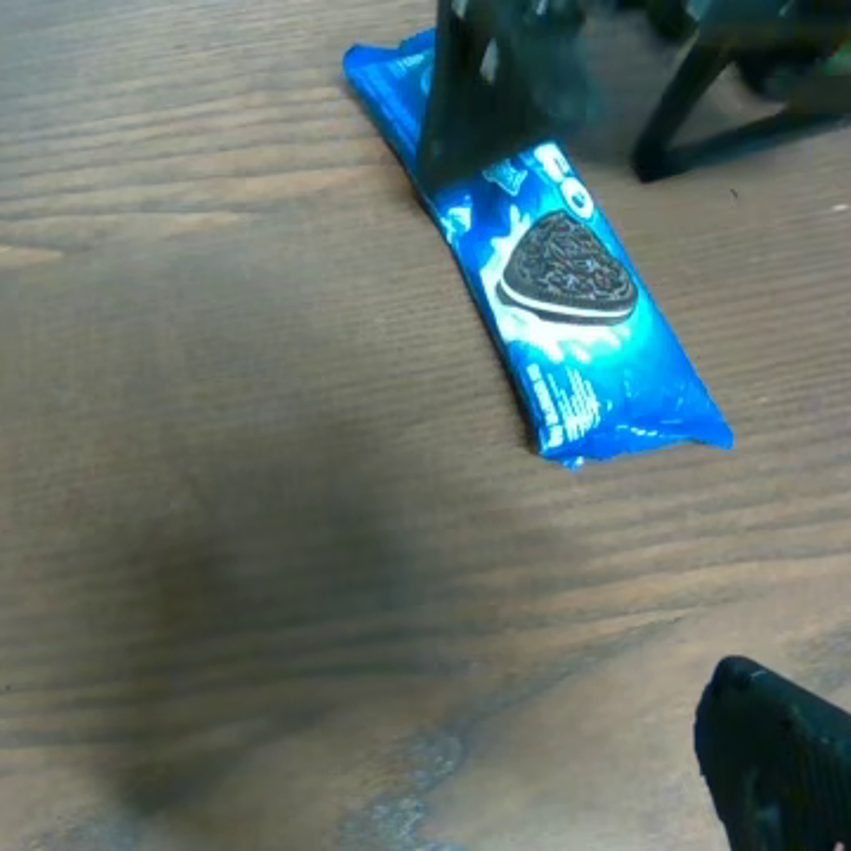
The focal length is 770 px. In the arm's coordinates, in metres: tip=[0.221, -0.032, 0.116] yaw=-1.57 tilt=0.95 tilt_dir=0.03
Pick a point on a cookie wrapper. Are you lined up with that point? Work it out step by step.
Cookie wrapper: at (613, 393)
Going straight down, the gripper lands at: (344, 771)
Offset right in the image ≈ 0.082 m
Offset up in the image ≈ 0.102 m
Image right, in the arm's axes = (cos(yaw), sin(yaw)) = (cos(-1.57), sin(-1.57)) = (0.001, -1.000)
Image up, in the arm's axes = (-sin(yaw), cos(yaw)) = (1.000, 0.001)
Move = offset right * image right + offset up * image up = 0.082 * (0.001, -1.000) + 0.102 * (1.000, 0.001) = (0.102, -0.082) m
New position = tip + move = (0.221, -0.032) + (0.102, -0.082) = (0.323, -0.114) m
Length of the move = sqrt(0.102^2 + (-0.082)^2) = 0.131 m
Lined up (within 0.02 m)? 0.131 >= 0.02, so no
